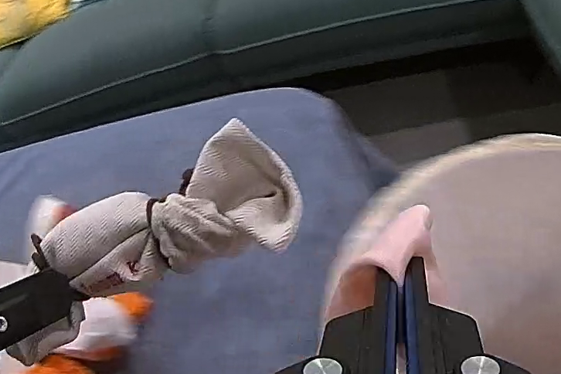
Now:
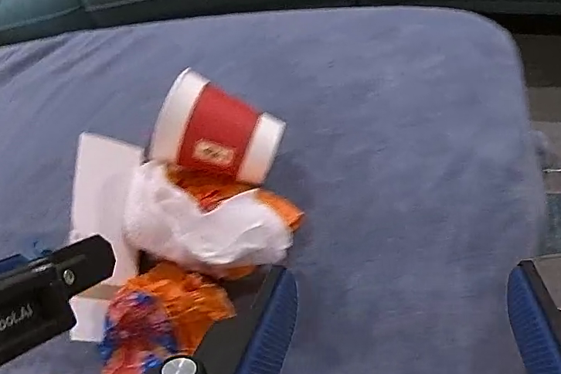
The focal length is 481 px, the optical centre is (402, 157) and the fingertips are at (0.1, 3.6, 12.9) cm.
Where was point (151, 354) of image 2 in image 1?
out of view
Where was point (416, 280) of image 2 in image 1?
[238, 345]
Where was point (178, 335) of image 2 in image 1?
out of view
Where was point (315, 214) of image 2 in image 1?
[158, 299]
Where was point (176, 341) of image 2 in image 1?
out of view
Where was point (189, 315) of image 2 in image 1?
out of view
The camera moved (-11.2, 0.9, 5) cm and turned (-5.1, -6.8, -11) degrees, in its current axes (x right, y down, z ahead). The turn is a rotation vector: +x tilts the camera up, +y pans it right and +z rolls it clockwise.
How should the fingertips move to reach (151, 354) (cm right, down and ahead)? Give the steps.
Match in image 1: out of view, so can't triangulate
Depth ≈ 23.9 cm
Right of the camera ≈ -14.9 cm
Down from the camera ≈ 11.6 cm
Offset = (right, down, depth) − fingertips = (-14.9, 11.6, 23.9) − (0.1, 3.6, 12.9) = (-15.0, 8.0, 11.0) cm
If I closed now, would that point be between the fingertips? no
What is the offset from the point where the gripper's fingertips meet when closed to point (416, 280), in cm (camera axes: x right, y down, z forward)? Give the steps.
Match in image 1: (238, 345)
Lens distortion: too large to triangulate
Depth ≈ 29.5 cm
Right of the camera ≈ 0.9 cm
Down from the camera ≈ 7.7 cm
Offset = (right, down, depth) − fingertips = (0.9, 7.7, 29.5) − (0.1, 3.6, 12.9) = (0.8, 4.1, 16.6) cm
If I closed now, would that point be between the fingertips? no
